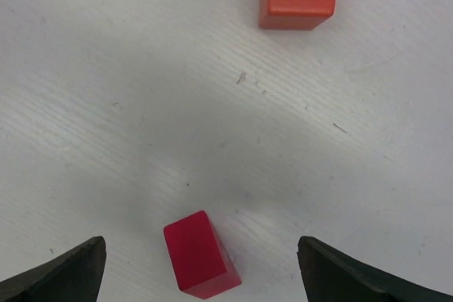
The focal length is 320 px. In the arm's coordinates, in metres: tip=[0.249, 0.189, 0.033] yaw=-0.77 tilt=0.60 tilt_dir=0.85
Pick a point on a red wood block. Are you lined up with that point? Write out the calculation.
Red wood block: pixel (200, 254)
Spot straight below the gripper: (207, 206)
Offset right in the picture ≈ -0.003 m
Offset up in the picture ≈ -0.023 m
Picture right, in the arm's axes = (cos(yaw), sin(yaw)) = (cos(-0.77), sin(-0.77)) = (0.718, -0.696)
Picture up, in the arm's axes = (-sin(yaw), cos(yaw)) = (0.696, 0.718)
Move = offset right · picture right + offset up · picture up = -0.003 · (0.718, -0.696) + (-0.023) · (0.696, 0.718) = (-0.018, -0.014) m
Goal = tip + move = (0.249, 0.189) + (-0.018, -0.014) = (0.231, 0.175) m
Length of the move = √((-0.018)² + (-0.014)²) = 0.023 m
Lined up (within 0.02 m)? 0.023 ≥ 0.02, so no
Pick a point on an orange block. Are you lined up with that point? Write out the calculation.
Orange block: pixel (296, 9)
Spot straight below the gripper: (207, 206)
Offset right in the picture ≈ 0.040 m
Offset up in the picture ≈ 0.099 m
Picture right, in the arm's axes = (cos(yaw), sin(yaw)) = (cos(-0.77), sin(-0.77)) = (0.718, -0.696)
Picture up, in the arm's axes = (-sin(yaw), cos(yaw)) = (0.696, 0.718)
Move = offset right · picture right + offset up · picture up = 0.040 · (0.718, -0.696) + 0.099 · (0.696, 0.718) = (0.098, 0.043) m
Goal = tip + move = (0.249, 0.189) + (0.098, 0.043) = (0.347, 0.232) m
Length of the move = √(0.098² + 0.043²) = 0.107 m
Lined up (within 0.02 m)? 0.107 ≥ 0.02, so no
